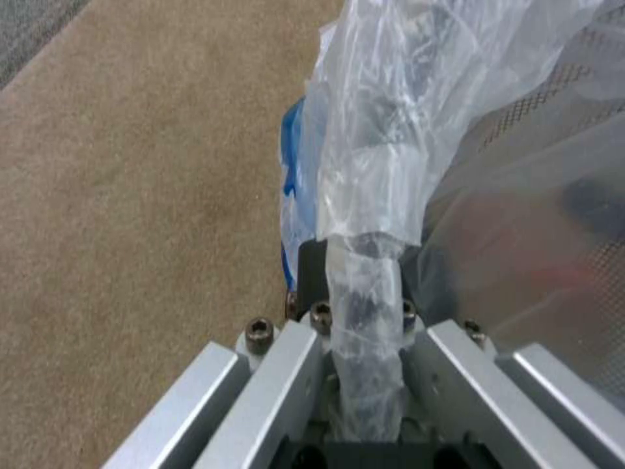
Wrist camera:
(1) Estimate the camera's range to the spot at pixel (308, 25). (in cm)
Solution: 55.6 cm.
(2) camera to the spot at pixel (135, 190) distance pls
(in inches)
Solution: 15.5 in.
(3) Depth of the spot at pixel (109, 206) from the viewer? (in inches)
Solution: 15.0 in.
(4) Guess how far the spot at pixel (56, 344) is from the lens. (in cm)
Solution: 32.8 cm.
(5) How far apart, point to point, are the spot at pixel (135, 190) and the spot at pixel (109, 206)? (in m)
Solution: 0.032 m.
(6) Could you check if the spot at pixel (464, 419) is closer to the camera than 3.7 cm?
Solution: No.
